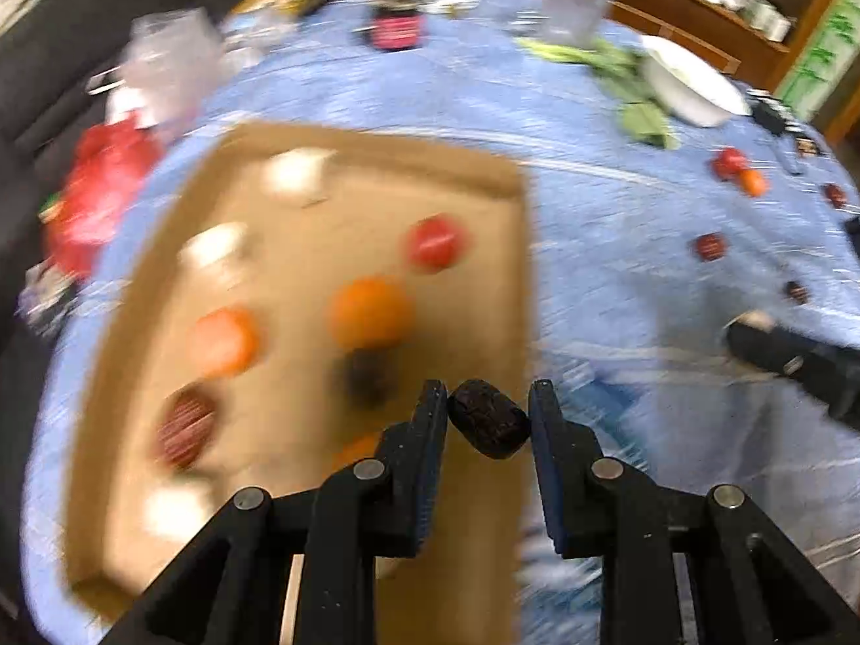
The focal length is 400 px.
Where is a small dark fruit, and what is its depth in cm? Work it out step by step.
Pixel: (484, 413)
Opposite edges: (455, 389), (518, 448)
Size in the image = sqrt((518 - 455)**2 + (448 - 389)**2) = 86 px
Real size ~ 2.6 cm
Distance = focal length * real size / size in the image = 400 * 2.6 / 86 = 12.1 cm
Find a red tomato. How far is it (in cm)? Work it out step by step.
Pixel: (436, 245)
Opposite edges: (408, 254), (464, 232)
Size in the image = sqrt((464 - 408)**2 + (254 - 232)**2) = 60 px
Real size ~ 3.2 cm
Distance = focal length * real size / size in the image = 400 * 3.2 / 60 = 21.3 cm
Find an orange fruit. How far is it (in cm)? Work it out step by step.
Pixel: (371, 313)
Opposite edges: (329, 316), (412, 308)
Size in the image = sqrt((412 - 329)**2 + (316 - 308)**2) = 83 px
Real size ~ 3.9 cm
Distance = focal length * real size / size in the image = 400 * 3.9 / 83 = 18.8 cm
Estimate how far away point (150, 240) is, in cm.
15.8
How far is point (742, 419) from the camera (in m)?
0.219
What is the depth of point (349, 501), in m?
0.066
